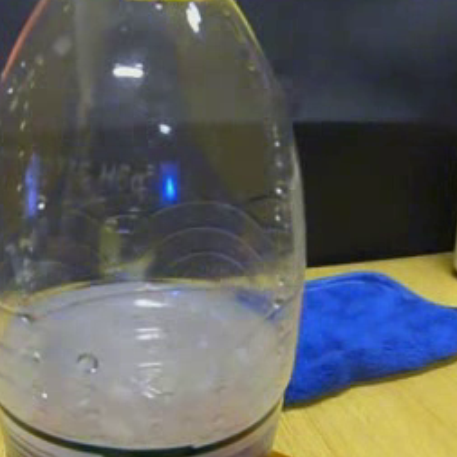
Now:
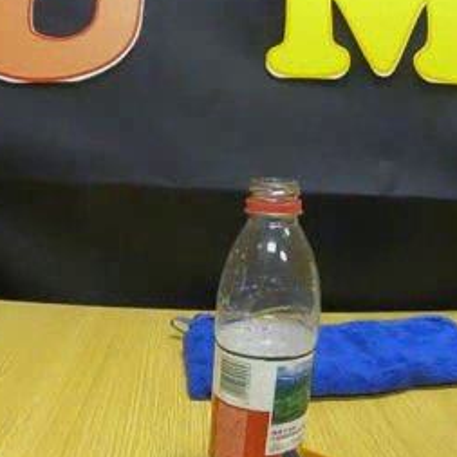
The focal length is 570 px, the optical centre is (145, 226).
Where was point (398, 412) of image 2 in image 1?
[340, 427]
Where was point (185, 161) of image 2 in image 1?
hidden
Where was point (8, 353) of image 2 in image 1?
out of view
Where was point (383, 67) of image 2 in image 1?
out of view
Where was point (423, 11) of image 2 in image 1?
out of view
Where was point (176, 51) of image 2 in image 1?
out of view
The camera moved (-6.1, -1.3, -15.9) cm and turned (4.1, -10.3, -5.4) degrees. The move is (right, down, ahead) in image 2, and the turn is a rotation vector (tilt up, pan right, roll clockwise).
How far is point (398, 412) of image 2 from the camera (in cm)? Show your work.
Match in image 1: (340, 427)
Lens distortion: too large to triangulate
Depth by eye ≈ 41.2 cm
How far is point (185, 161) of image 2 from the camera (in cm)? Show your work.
Match in image 1: hidden, so can't triangulate
Depth by eye ≈ 69.1 cm
